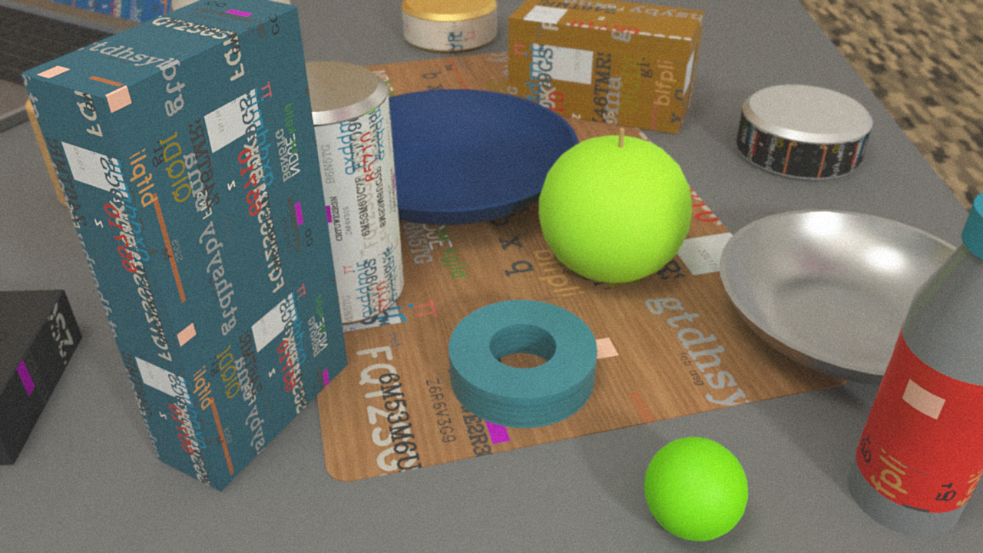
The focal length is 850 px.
If I'm looking through this camera, how far away is the bowl at (829, 286)? Reply in plain English.
It's about 464 millimeters away.
I'd like the distance from the camera to the box at (202, 222). Reply in plain English.
The box at (202, 222) sits about 301 millimeters away.
point (823, 14) or point (281, 110) nearer to camera
Reply in plain English.
Going with point (281, 110).
How long would a straight line from the bowl at (829, 286) to the box at (202, 222) be? Reply in plain English.
The distance is about 332 millimeters.
What's the distance to point (962, 416) from the camera position? Reply in plain English.
Approximately 299 millimeters.
Give me the range from the camera to point (792, 208). Reply in plain English.
I'd say 538 millimeters.
please estimate depth for point (220, 418)
Reply in plain English.
Looks like 342 millimeters.
